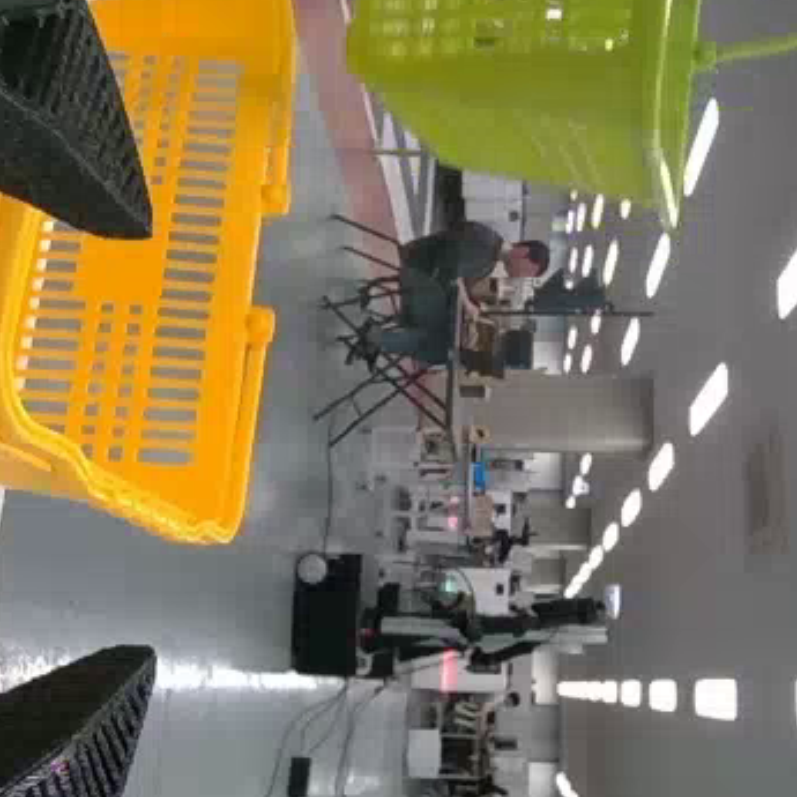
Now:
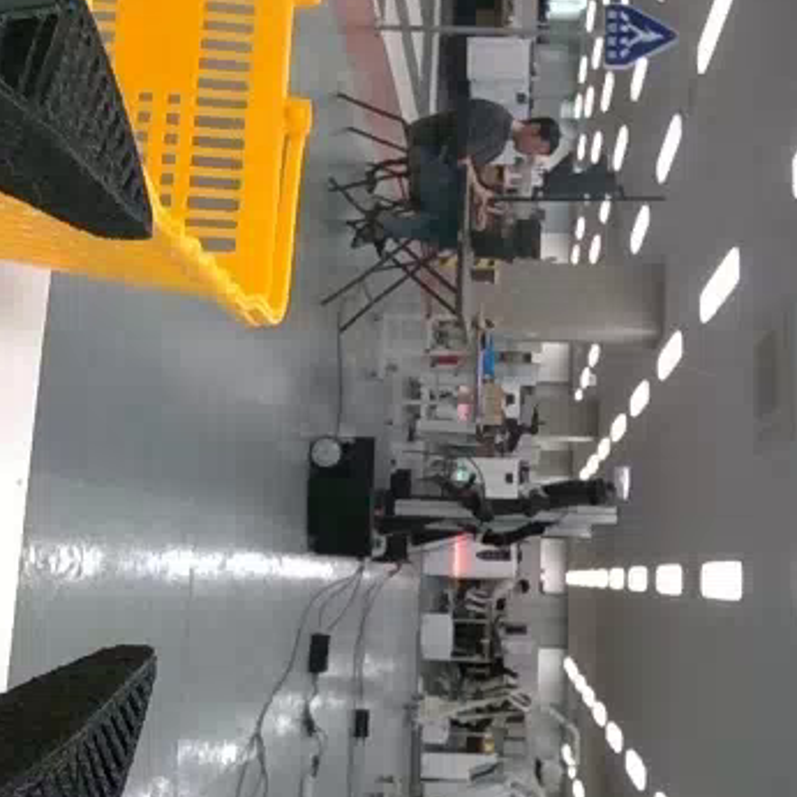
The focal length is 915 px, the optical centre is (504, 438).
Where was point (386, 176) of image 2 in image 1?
[380, 294]
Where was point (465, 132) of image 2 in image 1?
[456, 255]
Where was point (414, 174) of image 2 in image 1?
[406, 293]
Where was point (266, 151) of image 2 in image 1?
[227, 362]
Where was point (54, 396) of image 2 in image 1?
[33, 523]
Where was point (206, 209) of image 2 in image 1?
[164, 420]
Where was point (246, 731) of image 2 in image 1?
out of view
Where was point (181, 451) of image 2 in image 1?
[162, 573]
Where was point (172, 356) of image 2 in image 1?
hidden
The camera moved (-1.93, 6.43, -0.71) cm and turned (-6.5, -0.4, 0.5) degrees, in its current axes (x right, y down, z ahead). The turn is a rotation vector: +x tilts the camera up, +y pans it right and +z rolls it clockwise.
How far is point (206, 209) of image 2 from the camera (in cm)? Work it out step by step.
Match in image 1: (164, 420)
Lens distortion: small
Without the rotation = (164, 420) rotated by (6.5, 0.4, -0.5) degrees = (168, 319)
Disparity in y = 319 - 209 = 110 px
Pixels from centre = 319 - 438 = -119 px
Depth = (focal length * move down - pixels from centre * move ahead) / disparity = (915 * 6.43 - (-119) * (-0.71)) / 110 = (5883.45 - 84.49) / 110 = 5798.96 / 110 = 52.7 cm
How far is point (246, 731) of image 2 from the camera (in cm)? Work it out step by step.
Match in image 1: out of view, so can't triangulate
Depth by eye ~ 356.1 cm
